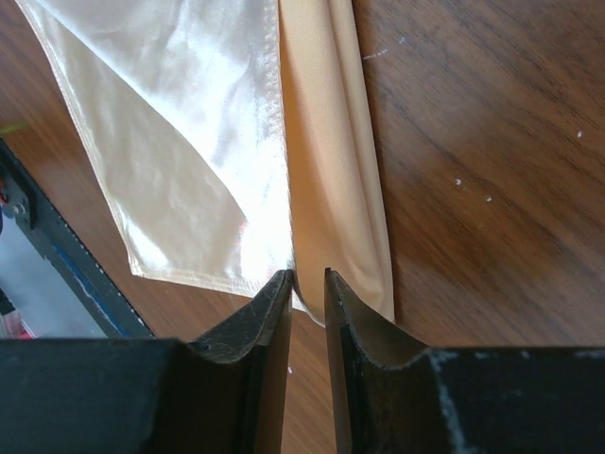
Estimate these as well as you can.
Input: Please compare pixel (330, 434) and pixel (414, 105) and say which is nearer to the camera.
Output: pixel (414, 105)
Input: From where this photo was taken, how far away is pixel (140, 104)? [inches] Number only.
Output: 8.8
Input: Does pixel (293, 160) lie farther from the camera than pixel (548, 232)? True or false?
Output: true
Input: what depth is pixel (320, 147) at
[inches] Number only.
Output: 5.8
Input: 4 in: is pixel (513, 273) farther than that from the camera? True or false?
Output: true
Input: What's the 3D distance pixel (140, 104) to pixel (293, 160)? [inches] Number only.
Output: 5.0
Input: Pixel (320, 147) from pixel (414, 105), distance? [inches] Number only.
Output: 1.5
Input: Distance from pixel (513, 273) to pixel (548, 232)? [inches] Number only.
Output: 0.8
